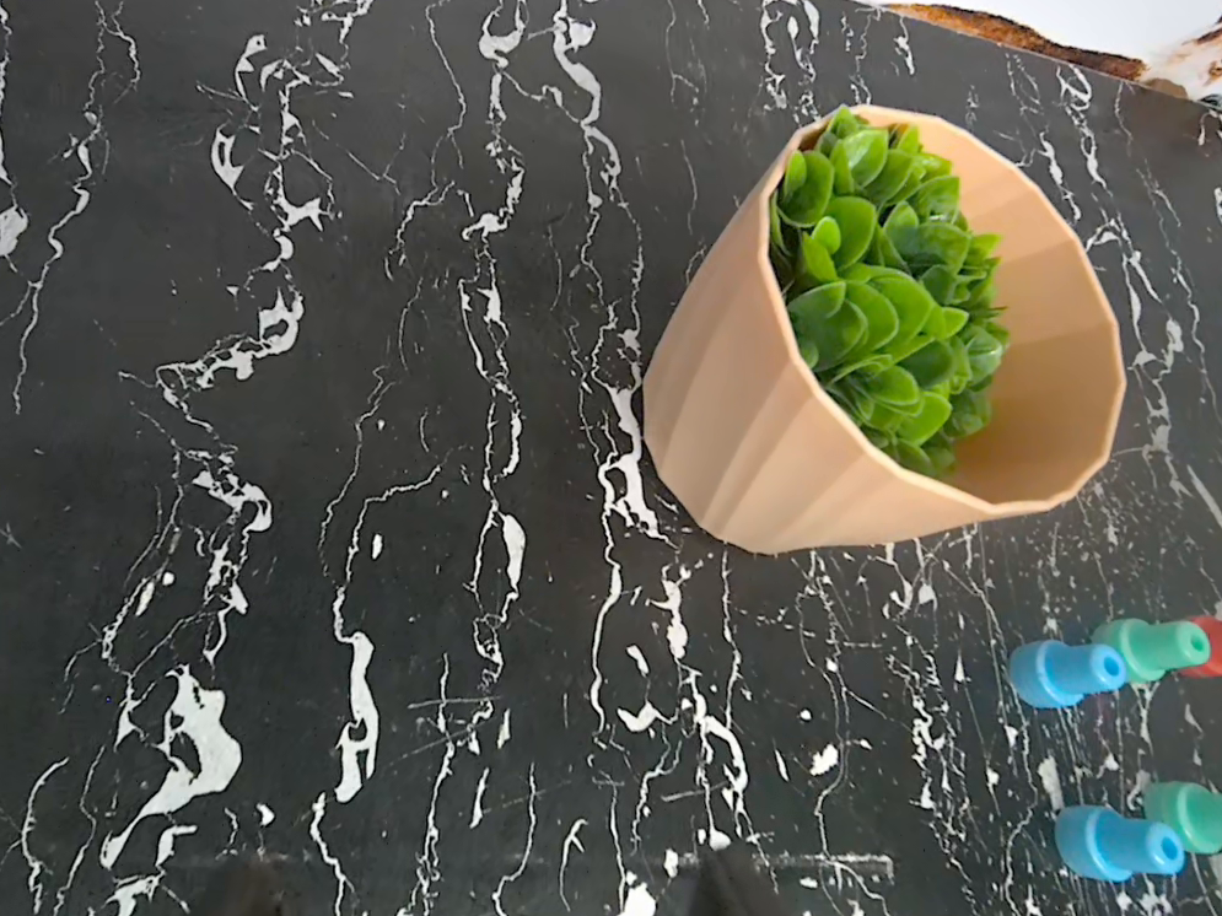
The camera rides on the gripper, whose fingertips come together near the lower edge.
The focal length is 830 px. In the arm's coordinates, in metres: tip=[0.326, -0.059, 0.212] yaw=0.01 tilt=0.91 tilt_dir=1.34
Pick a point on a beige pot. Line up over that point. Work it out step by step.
Beige pot: at (769, 465)
Spot straight below the gripper: (321, 840)
Offset right in the image ≈ 0.127 m
Offset up in the image ≈ 0.104 m
Image right, in the arm's axes = (cos(yaw), sin(yaw)) = (cos(0.01), sin(0.01)) = (1.000, 0.010)
Image up, in the arm's axes = (-sin(yaw), cos(yaw)) = (-0.010, 1.000)
Move = offset right × image right + offset up × image up = 0.127 × (1.000, 0.010) + 0.104 × (-0.010, 1.000) = (0.126, 0.105) m
New position = tip + move = (0.326, -0.059) + (0.126, 0.105) = (0.452, 0.046) m
Distance to move = √(0.126² + 0.105²) = 0.164 m
Lined up before the move (within 0.02 m)? 0.164 ≥ 0.02, so no
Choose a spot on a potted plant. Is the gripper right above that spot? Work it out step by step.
Potted plant: at (859, 409)
Spot straight below the gripper: (321, 840)
Offset right in the image ≈ 0.144 m
Offset up in the image ≈ 0.114 m
Image right, in the arm's axes = (cos(yaw), sin(yaw)) = (cos(0.01), sin(0.01)) = (1.000, 0.010)
Image up, in the arm's axes = (-sin(yaw), cos(yaw)) = (-0.010, 1.000)
Move = offset right × image right + offset up × image up = 0.144 × (1.000, 0.010) + 0.114 × (-0.010, 1.000) = (0.143, 0.115) m
New position = tip + move = (0.326, -0.059) + (0.143, 0.115) = (0.469, 0.056) m
Distance to move = √(0.143² + 0.115²) = 0.184 m
Lined up (within 0.02 m)? 0.184 ≥ 0.02, so no
